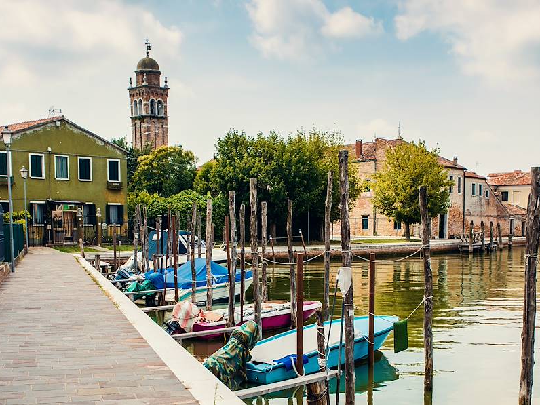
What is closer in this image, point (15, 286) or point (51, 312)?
point (51, 312)

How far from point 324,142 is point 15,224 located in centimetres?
3140

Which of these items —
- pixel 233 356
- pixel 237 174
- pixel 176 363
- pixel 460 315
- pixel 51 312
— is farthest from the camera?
pixel 237 174

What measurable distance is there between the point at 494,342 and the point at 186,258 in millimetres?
15361

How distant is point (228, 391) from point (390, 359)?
7.99 metres

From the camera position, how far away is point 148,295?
68.3ft

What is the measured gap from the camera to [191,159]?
63658 millimetres

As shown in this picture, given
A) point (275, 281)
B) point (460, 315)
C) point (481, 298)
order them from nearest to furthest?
1. point (460, 315)
2. point (481, 298)
3. point (275, 281)

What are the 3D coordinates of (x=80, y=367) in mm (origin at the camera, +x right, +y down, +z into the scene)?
(-2372, 2063, 7238)

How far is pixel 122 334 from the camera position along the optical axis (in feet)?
30.6

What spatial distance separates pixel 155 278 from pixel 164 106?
61185 mm

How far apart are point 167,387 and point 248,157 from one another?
36.2 meters

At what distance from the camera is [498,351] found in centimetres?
1429

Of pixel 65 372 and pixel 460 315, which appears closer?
pixel 65 372

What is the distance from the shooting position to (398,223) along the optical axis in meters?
53.6

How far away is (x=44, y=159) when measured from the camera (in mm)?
35795

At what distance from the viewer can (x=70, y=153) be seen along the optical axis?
36.9 meters

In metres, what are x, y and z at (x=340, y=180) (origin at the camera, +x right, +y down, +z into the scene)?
(1.10, -0.34, 9.02)

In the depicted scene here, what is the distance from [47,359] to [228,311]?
7.52 m

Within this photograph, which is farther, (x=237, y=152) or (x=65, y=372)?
(x=237, y=152)

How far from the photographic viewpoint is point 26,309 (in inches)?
462

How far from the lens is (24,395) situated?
6.05 meters

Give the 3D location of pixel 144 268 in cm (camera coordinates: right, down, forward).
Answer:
(-550, 291, 2531)
